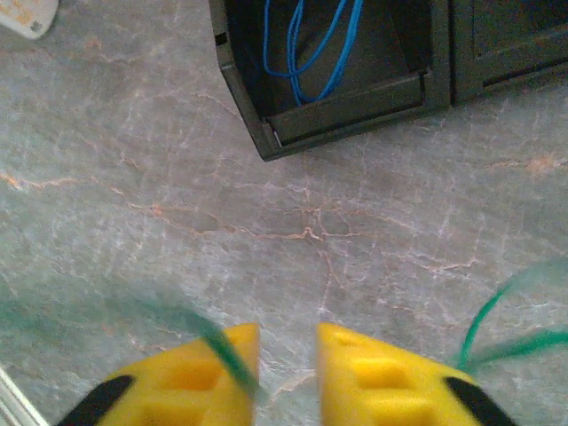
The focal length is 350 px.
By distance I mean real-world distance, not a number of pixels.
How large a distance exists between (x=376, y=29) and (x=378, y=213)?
0.442 ft

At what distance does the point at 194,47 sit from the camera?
29.2 cm

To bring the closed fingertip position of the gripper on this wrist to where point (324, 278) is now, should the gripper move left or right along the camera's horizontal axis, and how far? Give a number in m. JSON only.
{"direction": "right", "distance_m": 0.025}

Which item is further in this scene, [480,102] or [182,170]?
[182,170]

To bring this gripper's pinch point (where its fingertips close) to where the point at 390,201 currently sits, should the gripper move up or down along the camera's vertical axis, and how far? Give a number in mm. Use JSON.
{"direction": "up", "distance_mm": 41}

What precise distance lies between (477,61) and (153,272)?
0.258m

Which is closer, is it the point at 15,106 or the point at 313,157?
the point at 313,157

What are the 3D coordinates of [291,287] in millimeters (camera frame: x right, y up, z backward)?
(3, -53, -240)

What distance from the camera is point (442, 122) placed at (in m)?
0.232

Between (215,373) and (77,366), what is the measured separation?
0.878 feet

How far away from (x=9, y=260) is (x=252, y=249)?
0.231 metres

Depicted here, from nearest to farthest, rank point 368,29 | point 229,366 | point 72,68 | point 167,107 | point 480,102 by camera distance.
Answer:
1. point 229,366
2. point 480,102
3. point 368,29
4. point 167,107
5. point 72,68

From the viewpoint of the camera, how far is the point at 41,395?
0.277 m

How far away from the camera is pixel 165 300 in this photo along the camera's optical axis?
263mm

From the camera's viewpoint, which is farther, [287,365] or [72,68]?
[72,68]

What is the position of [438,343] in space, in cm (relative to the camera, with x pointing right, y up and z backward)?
(9.3, -8.2, -21.2)

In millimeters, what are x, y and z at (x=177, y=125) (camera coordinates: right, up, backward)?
(-90, 69, -284)

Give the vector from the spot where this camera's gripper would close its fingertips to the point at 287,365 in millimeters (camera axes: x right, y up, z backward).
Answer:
(0, -69, -139)

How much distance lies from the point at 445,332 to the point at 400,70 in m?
0.177

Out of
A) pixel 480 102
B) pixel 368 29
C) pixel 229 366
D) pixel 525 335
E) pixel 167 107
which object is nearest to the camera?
pixel 229 366

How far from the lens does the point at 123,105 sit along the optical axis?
30.2cm

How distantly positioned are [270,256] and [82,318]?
0.166 m

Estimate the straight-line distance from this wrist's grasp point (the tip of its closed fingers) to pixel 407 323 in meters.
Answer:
0.150

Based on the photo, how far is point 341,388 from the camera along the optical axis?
0.061 meters

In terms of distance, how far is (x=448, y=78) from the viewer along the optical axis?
191mm

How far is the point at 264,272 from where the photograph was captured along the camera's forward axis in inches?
9.70

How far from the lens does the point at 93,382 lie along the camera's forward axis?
0.267 metres
